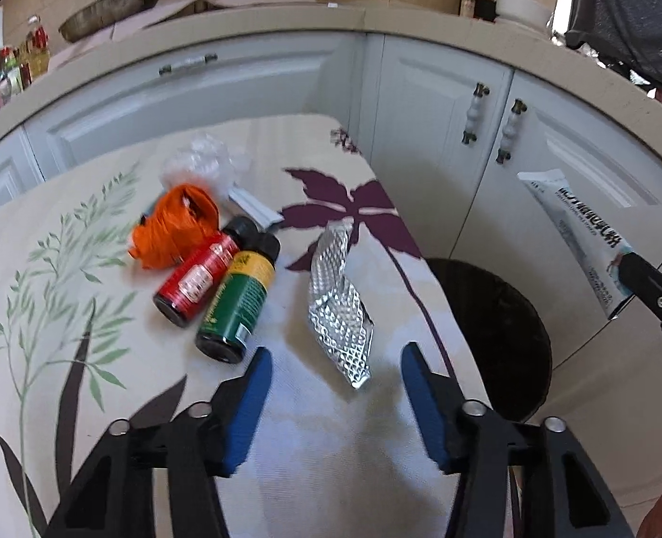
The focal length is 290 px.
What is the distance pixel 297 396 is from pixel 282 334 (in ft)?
0.102

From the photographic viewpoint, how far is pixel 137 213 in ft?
0.651

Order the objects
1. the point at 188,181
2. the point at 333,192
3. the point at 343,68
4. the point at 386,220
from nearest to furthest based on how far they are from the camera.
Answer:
the point at 188,181, the point at 386,220, the point at 333,192, the point at 343,68

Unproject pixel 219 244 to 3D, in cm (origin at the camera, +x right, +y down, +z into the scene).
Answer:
(-5.8, -1.3, 14.4)

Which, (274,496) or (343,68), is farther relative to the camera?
(343,68)

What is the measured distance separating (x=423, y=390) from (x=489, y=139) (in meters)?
0.478

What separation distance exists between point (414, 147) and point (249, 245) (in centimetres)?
55.5

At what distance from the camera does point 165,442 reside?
2.42 inches

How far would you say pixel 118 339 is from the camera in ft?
0.408

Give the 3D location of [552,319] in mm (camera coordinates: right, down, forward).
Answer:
(393, 85, 402)

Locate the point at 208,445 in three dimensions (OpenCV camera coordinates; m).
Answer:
(-0.033, 0.047, 0.063)

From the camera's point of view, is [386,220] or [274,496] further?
[386,220]

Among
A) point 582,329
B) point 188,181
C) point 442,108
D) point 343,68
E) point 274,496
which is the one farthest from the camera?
point 343,68

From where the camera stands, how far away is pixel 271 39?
0.459 m

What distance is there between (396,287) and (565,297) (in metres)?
0.417

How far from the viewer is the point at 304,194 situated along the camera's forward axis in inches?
8.25

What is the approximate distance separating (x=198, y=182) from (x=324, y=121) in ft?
0.735

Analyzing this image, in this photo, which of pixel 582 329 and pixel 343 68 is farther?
pixel 343 68

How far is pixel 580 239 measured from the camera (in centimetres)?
12.9

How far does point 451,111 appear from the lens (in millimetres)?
452

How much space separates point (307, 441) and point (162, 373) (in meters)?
0.075

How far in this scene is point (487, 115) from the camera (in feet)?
1.267

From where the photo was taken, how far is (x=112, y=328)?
12.8 cm
